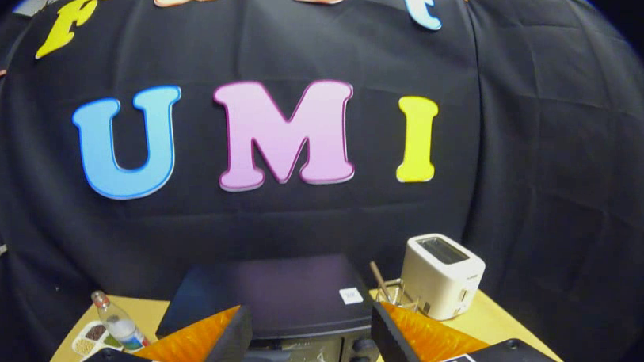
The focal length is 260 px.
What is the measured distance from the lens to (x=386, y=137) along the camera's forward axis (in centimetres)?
75.7

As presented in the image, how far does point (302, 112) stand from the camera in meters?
0.669

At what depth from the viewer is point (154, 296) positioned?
2.016ft

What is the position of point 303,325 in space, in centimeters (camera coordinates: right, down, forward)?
(-2.4, 23.7, 30.9)

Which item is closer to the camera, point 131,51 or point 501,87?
point 131,51

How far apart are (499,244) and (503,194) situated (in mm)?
234

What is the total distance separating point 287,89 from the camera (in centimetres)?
64.5

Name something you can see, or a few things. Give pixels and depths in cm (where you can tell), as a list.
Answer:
- small divided dish [90,338]
- clear bottle [117,322]
- small wire rack [389,291]
- black toaster oven [279,305]: 36.1 cm
- white pop-up toaster [442,275]: 48.3 cm

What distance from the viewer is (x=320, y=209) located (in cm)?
73.2

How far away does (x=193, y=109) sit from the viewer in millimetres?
578

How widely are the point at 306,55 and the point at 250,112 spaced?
251mm

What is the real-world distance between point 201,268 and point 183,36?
2.316 feet

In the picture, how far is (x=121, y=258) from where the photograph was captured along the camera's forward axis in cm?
56.8

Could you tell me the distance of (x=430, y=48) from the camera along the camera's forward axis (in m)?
0.758

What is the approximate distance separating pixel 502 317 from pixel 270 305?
2.064ft

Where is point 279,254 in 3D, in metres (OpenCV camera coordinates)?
(-0.126, 0.249, 0.720)

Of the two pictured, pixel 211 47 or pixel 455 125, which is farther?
pixel 455 125

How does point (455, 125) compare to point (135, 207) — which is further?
point (455, 125)
